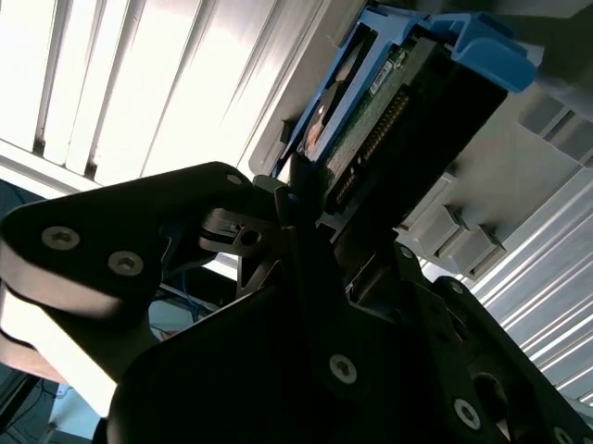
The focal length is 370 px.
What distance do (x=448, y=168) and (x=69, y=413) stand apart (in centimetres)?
209.5

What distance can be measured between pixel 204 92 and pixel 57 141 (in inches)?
4.78

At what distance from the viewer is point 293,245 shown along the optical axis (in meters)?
0.093

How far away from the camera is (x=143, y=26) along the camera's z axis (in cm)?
22.9

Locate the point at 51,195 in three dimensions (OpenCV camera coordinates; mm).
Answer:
(-199, -20, 295)

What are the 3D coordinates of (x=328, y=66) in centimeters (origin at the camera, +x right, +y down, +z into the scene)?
(2.1, -9.7, 23.0)

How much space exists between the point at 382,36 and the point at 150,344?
5.06 inches

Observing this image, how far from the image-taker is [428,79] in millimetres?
94

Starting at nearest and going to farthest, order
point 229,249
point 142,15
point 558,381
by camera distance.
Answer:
point 229,249, point 142,15, point 558,381

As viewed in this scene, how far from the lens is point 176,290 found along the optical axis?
113.3 centimetres

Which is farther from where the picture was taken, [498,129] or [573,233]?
[573,233]

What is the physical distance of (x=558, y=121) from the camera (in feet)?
0.733

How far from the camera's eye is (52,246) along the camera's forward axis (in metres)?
0.068

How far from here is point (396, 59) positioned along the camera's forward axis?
11.7 cm

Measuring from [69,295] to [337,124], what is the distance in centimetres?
11.1

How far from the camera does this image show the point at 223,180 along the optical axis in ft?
0.367

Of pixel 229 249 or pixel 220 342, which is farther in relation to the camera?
pixel 229 249

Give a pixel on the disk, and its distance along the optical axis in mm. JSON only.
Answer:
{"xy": [389, 120], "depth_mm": 102}
